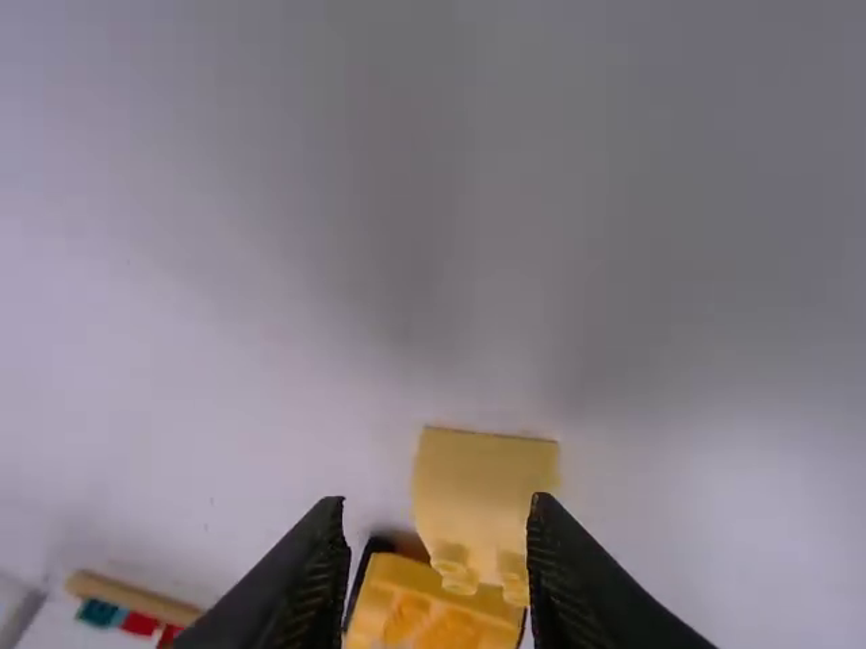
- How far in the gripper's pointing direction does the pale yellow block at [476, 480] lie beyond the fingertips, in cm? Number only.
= 1.9
